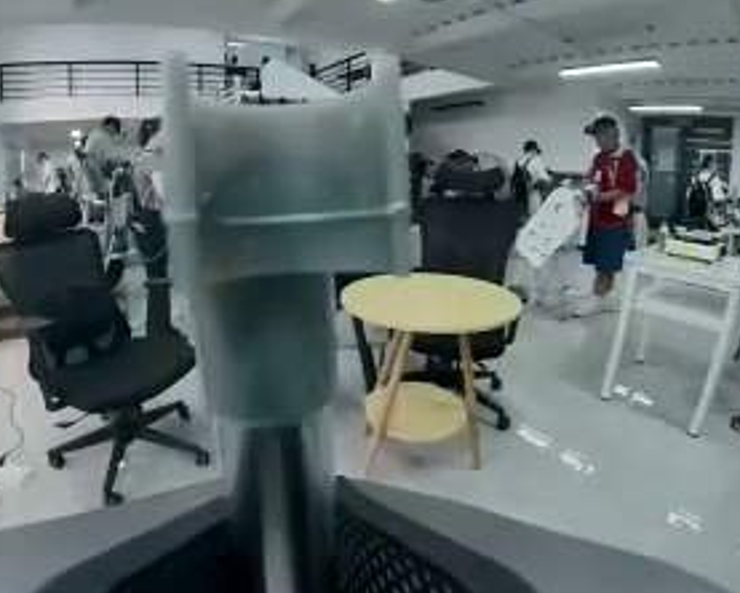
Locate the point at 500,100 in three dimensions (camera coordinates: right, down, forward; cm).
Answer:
(194.2, -279.4, 545.8)

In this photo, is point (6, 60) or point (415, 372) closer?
point (415, 372)

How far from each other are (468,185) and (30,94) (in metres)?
8.10

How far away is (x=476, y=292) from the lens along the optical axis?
1410 mm

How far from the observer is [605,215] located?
2.78 metres

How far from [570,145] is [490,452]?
501.8cm

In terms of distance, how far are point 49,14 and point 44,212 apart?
102.91 inches

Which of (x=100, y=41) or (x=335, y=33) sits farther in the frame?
(x=100, y=41)

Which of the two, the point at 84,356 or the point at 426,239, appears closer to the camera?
the point at 84,356

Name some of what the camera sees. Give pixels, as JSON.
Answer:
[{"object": "grey handle", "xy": [289, 418]}]

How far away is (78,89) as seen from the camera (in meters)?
5.70

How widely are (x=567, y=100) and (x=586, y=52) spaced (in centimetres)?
76.9

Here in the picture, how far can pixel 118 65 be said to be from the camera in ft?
19.10

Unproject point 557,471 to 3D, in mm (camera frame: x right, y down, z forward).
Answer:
(772, 704, 1541)

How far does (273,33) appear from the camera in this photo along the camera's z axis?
3539 mm

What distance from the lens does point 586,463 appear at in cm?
158.2

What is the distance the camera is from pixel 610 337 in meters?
2.90

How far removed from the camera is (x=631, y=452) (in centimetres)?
163.0
